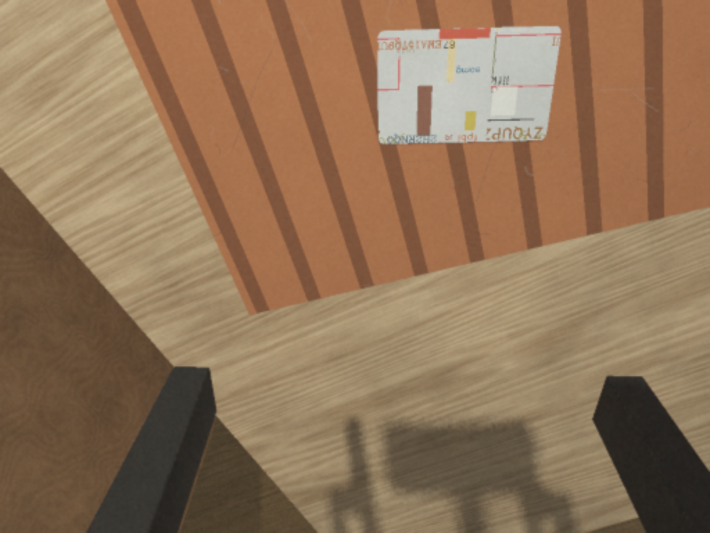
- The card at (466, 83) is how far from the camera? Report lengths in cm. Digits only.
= 26.6
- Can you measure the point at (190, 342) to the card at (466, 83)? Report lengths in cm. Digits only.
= 22.7
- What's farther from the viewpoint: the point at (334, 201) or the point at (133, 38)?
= point at (334, 201)
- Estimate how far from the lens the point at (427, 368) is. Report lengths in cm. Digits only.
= 35.6
